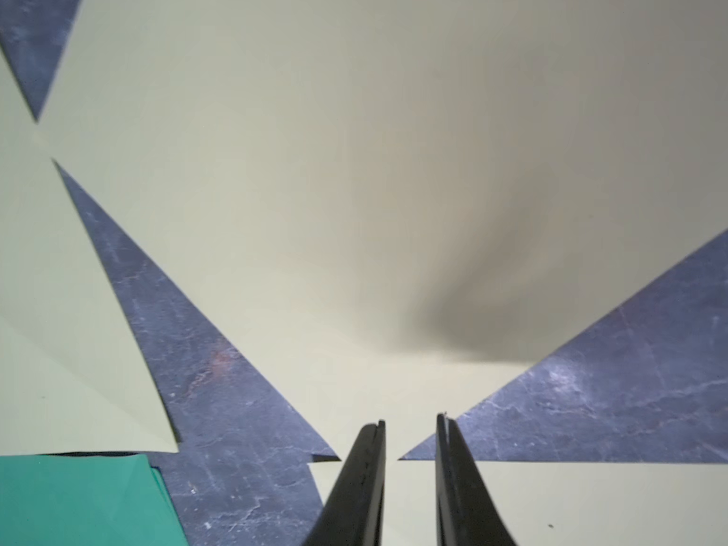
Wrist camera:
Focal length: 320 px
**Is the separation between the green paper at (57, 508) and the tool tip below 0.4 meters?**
yes

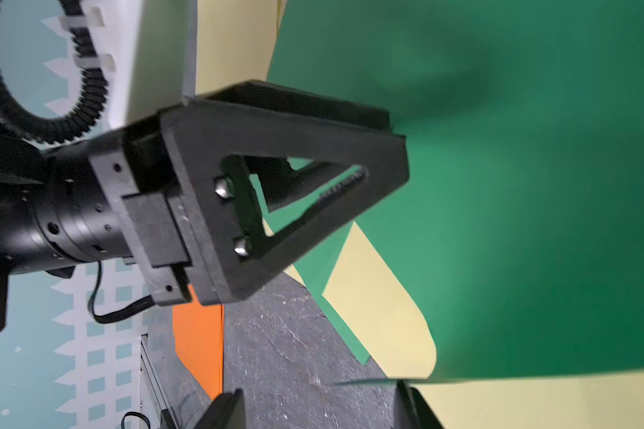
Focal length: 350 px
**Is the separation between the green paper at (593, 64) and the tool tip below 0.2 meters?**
yes

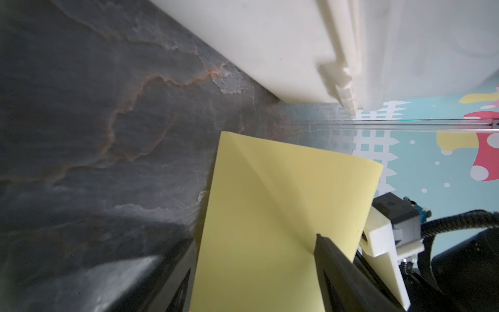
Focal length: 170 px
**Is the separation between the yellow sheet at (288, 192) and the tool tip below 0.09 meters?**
yes

